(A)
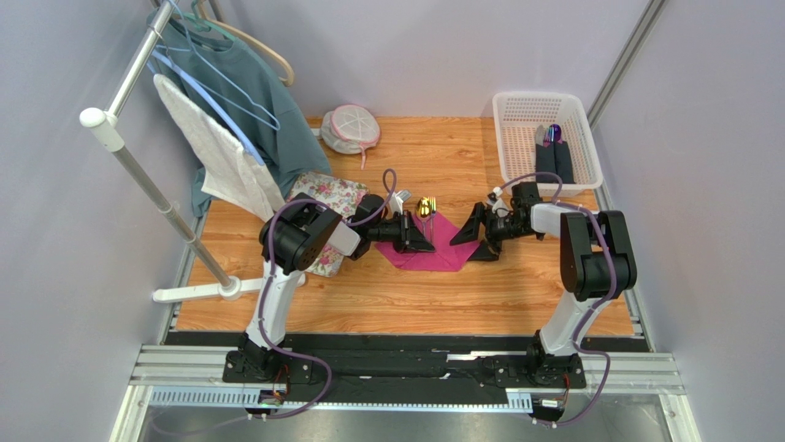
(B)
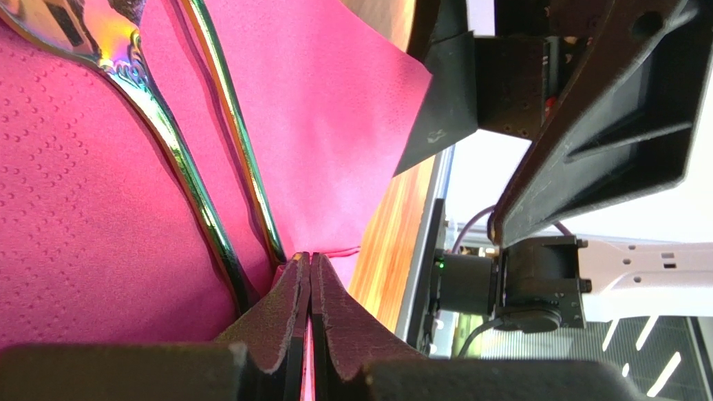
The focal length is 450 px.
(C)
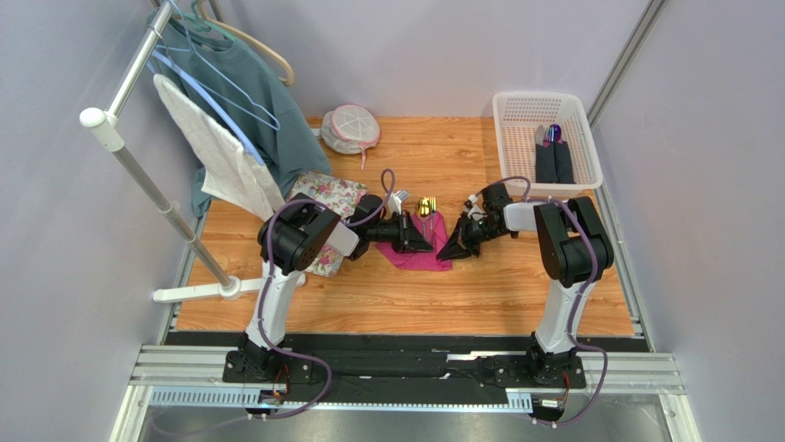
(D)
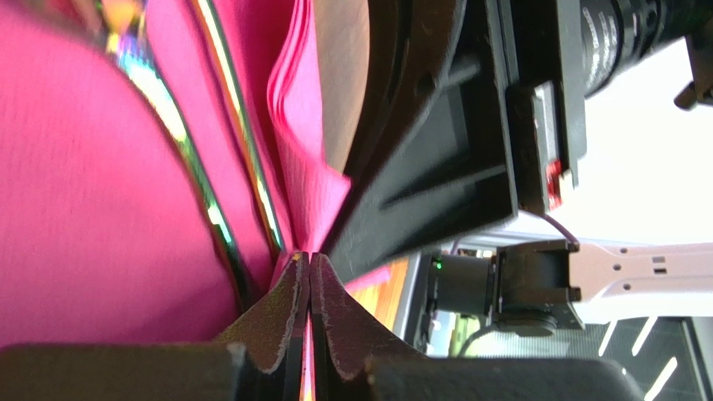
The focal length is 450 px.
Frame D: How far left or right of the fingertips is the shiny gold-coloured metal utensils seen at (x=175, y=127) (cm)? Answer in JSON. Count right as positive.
{"right_cm": -2.7}
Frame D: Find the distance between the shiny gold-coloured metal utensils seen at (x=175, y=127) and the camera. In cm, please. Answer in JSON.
{"answer_cm": 9.1}
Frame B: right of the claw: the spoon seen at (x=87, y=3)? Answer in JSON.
{"answer": false}
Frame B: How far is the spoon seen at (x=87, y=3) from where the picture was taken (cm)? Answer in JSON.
{"answer_cm": 6.6}
